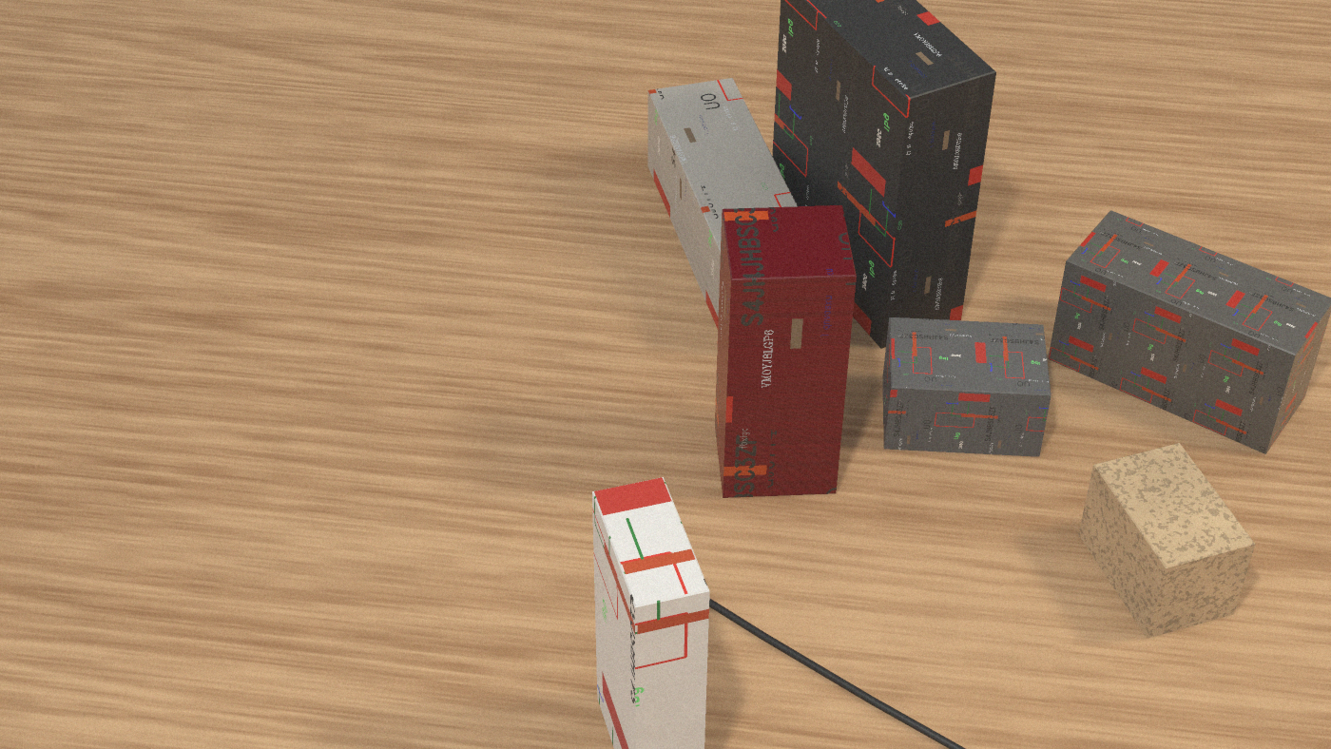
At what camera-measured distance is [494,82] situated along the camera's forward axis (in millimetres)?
1610

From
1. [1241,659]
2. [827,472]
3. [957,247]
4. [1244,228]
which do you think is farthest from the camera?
[1244,228]

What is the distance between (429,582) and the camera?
1224 mm

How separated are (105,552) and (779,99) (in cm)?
54.4

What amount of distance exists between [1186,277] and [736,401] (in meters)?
0.315

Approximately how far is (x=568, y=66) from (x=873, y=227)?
0.395 metres

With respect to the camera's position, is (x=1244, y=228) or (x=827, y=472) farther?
(x=1244, y=228)

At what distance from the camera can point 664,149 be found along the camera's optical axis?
1.463 metres

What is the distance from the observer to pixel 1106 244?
1326 millimetres

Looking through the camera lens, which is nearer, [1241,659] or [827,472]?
[1241,659]

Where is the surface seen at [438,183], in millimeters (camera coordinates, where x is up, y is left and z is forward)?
(143, 170, 1512)

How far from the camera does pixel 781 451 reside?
4.103 feet

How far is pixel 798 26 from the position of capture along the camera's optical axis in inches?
52.75

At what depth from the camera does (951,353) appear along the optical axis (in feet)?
4.248

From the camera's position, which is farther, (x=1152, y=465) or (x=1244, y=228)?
(x=1244, y=228)

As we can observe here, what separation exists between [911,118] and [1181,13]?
540 millimetres

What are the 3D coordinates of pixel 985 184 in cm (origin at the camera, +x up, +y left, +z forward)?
(14.3, -24.1, 151.6)

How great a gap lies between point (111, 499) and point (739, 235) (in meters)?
0.434

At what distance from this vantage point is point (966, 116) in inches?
50.15

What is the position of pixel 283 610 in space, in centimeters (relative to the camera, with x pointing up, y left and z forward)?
(-14.1, 22.8, 120.6)

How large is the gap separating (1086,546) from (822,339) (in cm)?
21.8

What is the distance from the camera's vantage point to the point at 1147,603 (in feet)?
3.886

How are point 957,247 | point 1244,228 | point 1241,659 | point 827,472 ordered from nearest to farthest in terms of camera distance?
point 1241,659 < point 827,472 < point 957,247 < point 1244,228
